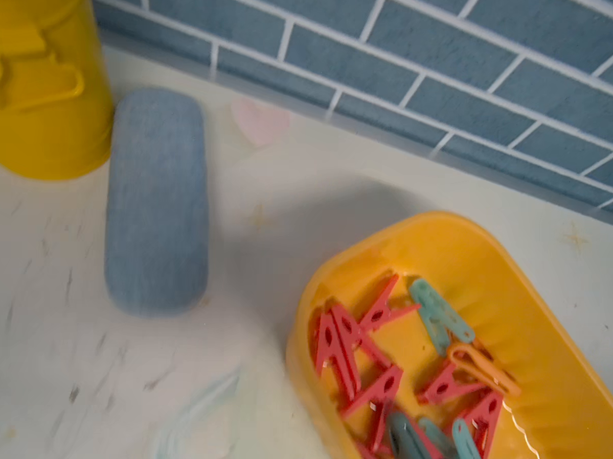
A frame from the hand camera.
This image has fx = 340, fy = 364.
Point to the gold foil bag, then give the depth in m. This image doesn't seem to have a gold foil bag in it.
